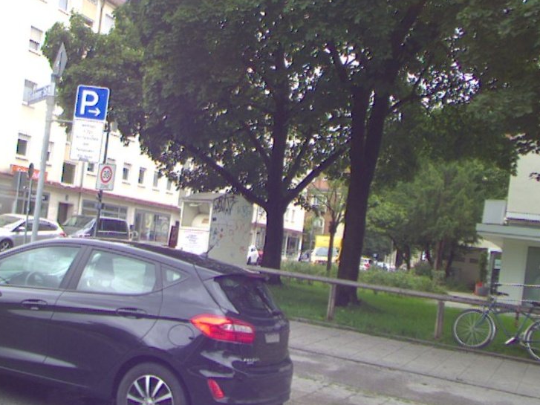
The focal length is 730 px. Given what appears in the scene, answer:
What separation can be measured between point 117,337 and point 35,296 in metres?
0.89

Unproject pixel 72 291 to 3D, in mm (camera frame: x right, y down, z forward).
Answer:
(-1637, 710, 5868)

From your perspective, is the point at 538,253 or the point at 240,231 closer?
the point at 240,231

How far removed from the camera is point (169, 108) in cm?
1728

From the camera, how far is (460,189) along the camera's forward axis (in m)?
41.9

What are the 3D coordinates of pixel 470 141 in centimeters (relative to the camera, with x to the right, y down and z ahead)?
(487, -143, 1942)

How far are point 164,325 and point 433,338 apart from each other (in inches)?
333

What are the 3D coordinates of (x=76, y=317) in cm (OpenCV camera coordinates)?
(-156, 89, 571)

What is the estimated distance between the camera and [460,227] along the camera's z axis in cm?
4042

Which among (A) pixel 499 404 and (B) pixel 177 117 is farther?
(B) pixel 177 117

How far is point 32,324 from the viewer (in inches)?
230

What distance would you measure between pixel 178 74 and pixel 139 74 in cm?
666

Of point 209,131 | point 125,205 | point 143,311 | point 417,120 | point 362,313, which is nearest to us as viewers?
point 143,311

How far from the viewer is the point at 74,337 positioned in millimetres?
5721

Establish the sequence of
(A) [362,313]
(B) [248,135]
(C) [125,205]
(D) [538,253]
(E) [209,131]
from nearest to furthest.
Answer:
(A) [362,313] < (E) [209,131] < (B) [248,135] < (D) [538,253] < (C) [125,205]

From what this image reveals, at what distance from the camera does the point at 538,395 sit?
31.4ft

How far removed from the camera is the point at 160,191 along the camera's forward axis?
52.1 metres

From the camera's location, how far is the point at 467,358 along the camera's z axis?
38.6 feet

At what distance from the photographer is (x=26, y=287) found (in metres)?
6.45

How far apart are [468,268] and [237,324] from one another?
50.0 metres

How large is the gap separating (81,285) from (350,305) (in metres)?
11.7

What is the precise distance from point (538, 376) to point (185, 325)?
7.24 metres

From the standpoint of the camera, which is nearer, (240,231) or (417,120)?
(240,231)
